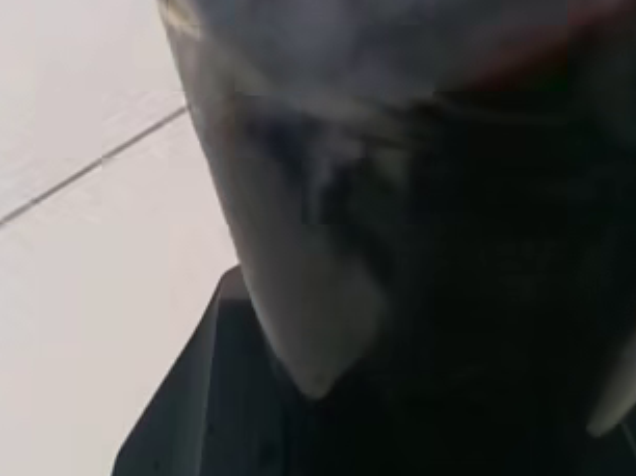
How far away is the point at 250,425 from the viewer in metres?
0.067

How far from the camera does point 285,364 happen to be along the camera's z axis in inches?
2.64

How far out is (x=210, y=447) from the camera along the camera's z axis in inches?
2.56

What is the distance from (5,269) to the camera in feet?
0.834

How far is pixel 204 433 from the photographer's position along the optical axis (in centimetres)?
6.6
